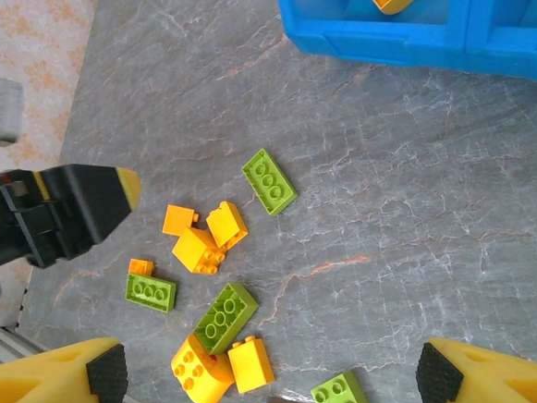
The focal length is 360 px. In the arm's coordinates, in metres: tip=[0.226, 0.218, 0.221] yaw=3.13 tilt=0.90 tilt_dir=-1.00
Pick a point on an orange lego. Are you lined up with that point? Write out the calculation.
Orange lego: at (205, 376)
Going straight down, the gripper lands at: (435, 328)
Gap right in the image: about -0.185 m
Gap up in the image: about -0.041 m
Image right, in the arm's axes = (cos(yaw), sin(yaw)) = (cos(3.13), sin(3.13)) = (-1.000, 0.012)
Image up, in the arm's axes = (-sin(yaw), cos(yaw)) = (-0.012, -1.000)
Move = gap right * image right + gap up * image up = -0.185 * (-1.000, 0.012) + (-0.041) * (-0.012, -1.000) = (0.185, 0.039) m
Target = tip + move = (0.226, 0.218) + (0.185, 0.039) = (0.411, 0.257) m
Distance to move = sqrt(0.185^2 + 0.039^2) = 0.189 m
Lined up (within 0.02 m)? 0.189 >= 0.02, so no
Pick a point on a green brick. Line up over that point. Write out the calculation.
Green brick: at (234, 305)
Going straight down, the gripper lands at: (435, 328)
Gap right in the image: about -0.175 m
Gap up in the image: about 0.020 m
Image right, in the arm's axes = (cos(yaw), sin(yaw)) = (cos(3.13), sin(3.13)) = (-1.000, 0.012)
Image up, in the arm's axes = (-sin(yaw), cos(yaw)) = (-0.012, -1.000)
Move = gap right * image right + gap up * image up = -0.175 * (-1.000, 0.012) + 0.020 * (-0.012, -1.000) = (0.175, -0.022) m
Target = tip + move = (0.226, 0.218) + (0.175, -0.022) = (0.401, 0.196) m
Distance to move = sqrt(0.175^2 + (-0.022)^2) = 0.176 m
Lined up before moving (within 0.02 m)? 0.176 >= 0.02, so no
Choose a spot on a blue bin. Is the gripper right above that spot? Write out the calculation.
Blue bin: at (509, 37)
Going straight down, the gripper lands at: (435, 328)
Gap right in the image: about 0.073 m
Gap up in the image: about 0.172 m
Image right, in the arm's axes = (cos(yaw), sin(yaw)) = (cos(3.13), sin(3.13)) = (-1.000, 0.012)
Image up, in the arm's axes = (-sin(yaw), cos(yaw)) = (-0.012, -1.000)
Move = gap right * image right + gap up * image up = 0.073 * (-1.000, 0.012) + 0.172 * (-0.012, -1.000) = (-0.075, -0.171) m
Target = tip + move = (0.226, 0.218) + (-0.075, -0.171) = (0.151, 0.047) m
Distance to move = sqrt((-0.075)^2 + (-0.171)^2) = 0.187 m
Lined up (within 0.02 m)? 0.187 >= 0.02, so no
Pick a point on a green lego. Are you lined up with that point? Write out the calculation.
Green lego: at (262, 173)
Going straight down, the gripper lands at: (435, 328)
Gap right in the image: about -0.139 m
Gap up in the image: about 0.146 m
Image right, in the arm's axes = (cos(yaw), sin(yaw)) = (cos(3.13), sin(3.13)) = (-1.000, 0.012)
Image up, in the arm's axes = (-sin(yaw), cos(yaw)) = (-0.012, -1.000)
Move = gap right * image right + gap up * image up = -0.139 * (-1.000, 0.012) + 0.146 * (-0.012, -1.000) = (0.137, -0.148) m
Target = tip + move = (0.226, 0.218) + (0.137, -0.148) = (0.363, 0.070) m
Distance to move = sqrt(0.137^2 + (-0.148)^2) = 0.202 m
Lined up (within 0.02 m)? 0.202 >= 0.02, so no
